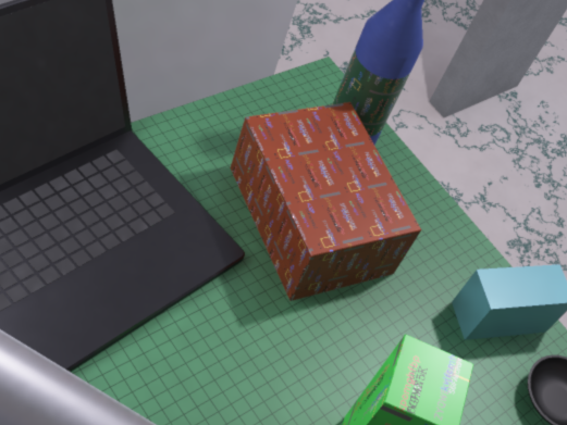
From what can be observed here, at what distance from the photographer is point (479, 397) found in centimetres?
96.3

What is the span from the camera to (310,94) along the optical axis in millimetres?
1188

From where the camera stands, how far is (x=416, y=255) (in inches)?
41.84

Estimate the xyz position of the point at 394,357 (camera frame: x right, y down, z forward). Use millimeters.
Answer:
(101, 132, 764)

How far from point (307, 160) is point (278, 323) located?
0.191 meters

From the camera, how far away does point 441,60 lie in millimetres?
2636

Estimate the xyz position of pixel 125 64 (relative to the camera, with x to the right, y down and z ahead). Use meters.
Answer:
(-0.211, -0.199, 1.158)

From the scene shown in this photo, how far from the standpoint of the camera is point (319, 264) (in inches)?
36.57

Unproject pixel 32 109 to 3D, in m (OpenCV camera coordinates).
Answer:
(-0.271, -0.112, 0.944)

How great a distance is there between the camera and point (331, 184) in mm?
968

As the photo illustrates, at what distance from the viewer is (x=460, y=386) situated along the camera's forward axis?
741mm

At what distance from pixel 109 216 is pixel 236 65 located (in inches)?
16.87

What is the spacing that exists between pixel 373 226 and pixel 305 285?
10.3 centimetres

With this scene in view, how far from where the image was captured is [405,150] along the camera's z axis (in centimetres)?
116.7

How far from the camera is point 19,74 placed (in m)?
0.913
